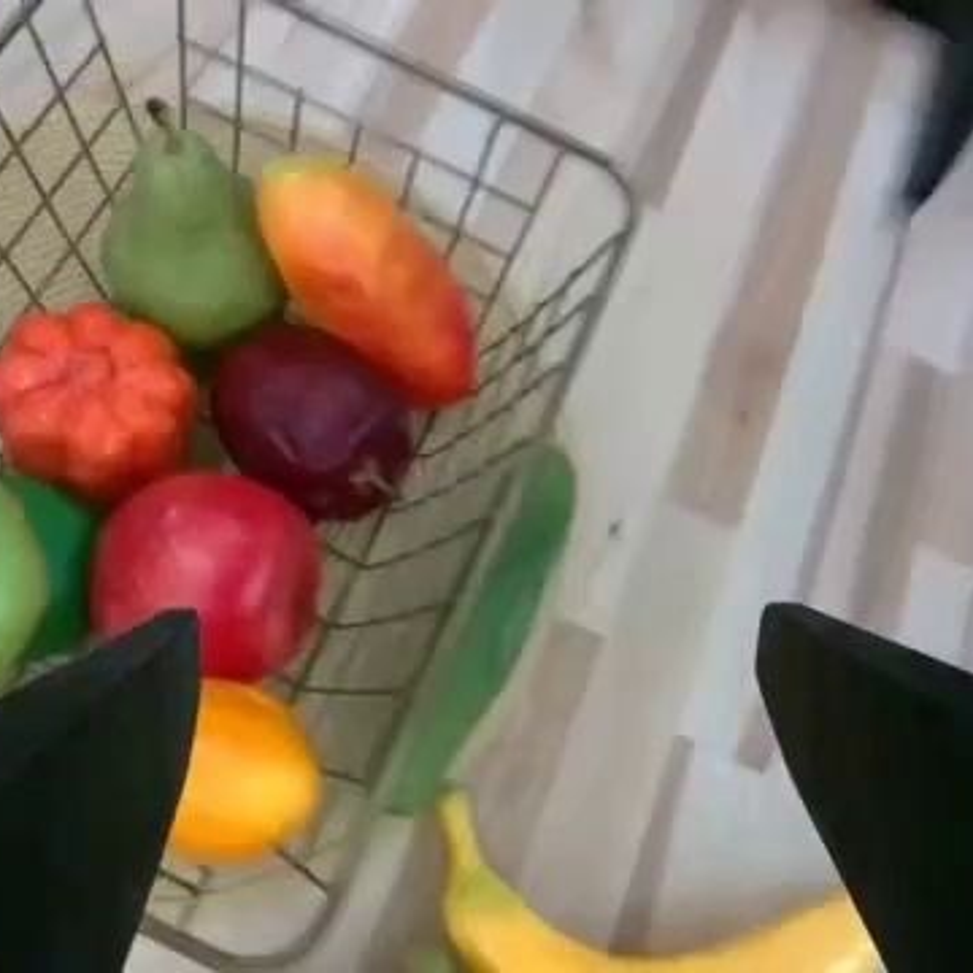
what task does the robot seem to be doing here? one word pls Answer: Sorting
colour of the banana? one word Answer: Yellow
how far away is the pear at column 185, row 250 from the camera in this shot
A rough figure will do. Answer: around 34cm
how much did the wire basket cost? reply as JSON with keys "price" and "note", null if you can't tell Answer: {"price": null, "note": "can't tell the price from a photo"}
